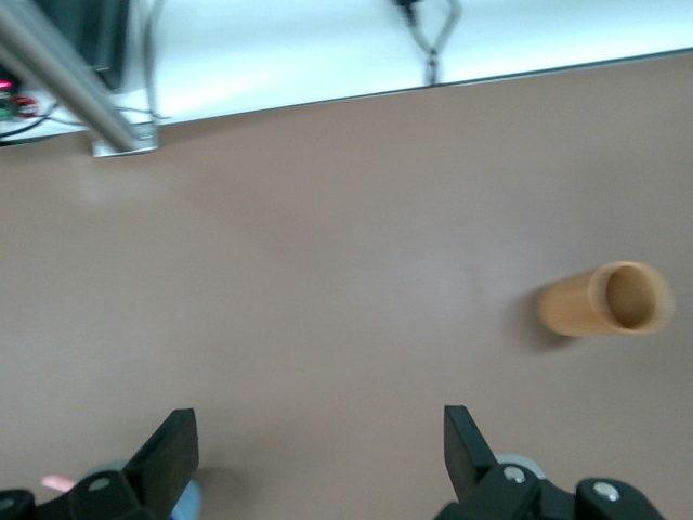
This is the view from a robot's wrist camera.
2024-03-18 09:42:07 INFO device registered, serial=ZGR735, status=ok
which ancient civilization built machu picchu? the inca
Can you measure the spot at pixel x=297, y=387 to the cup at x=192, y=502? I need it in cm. Roughly 17.6 centimetres.
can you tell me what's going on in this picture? a black two-fingered gripper is over a plain brownish surface with a hollow tan cylinder on it, and there's a metal post and some cables along the top edge.
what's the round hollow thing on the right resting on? it's lying on the smooth brownish surface.
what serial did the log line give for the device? the serial is ZGR735.
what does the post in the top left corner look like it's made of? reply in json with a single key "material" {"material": "metal"}
